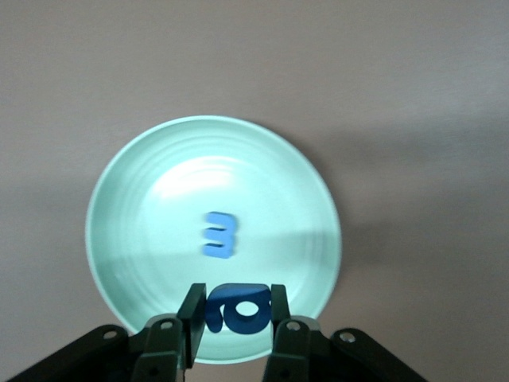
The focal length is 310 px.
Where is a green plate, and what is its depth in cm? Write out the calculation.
Location: (189, 167)
Endpoints: (86, 230), (335, 210)
Size in the image = √((335 − 86)² + (230 − 210)²) = 250 px
True size ≈ 19.5 cm
Depth = focal length × true size ÷ size in the image = 310 × 19.5 ÷ 250 = 24.2 cm
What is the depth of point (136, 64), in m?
0.250
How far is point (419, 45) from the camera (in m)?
0.231
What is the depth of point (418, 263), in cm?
25.4
